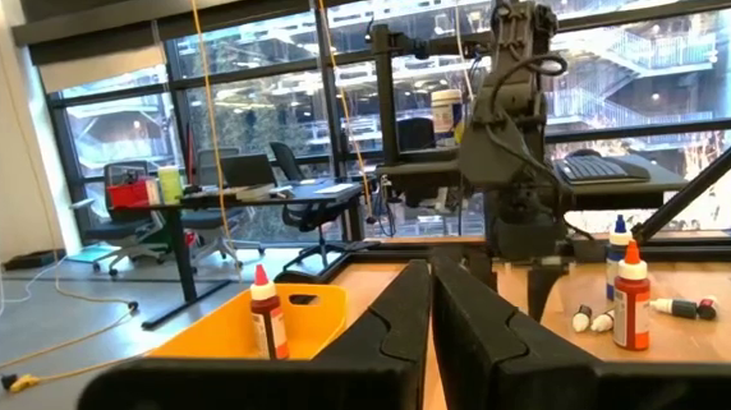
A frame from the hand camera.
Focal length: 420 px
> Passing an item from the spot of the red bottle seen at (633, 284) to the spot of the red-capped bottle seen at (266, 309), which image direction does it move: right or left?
left
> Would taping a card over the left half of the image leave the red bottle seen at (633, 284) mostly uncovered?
yes
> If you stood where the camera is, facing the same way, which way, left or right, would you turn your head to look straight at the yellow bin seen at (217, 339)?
left
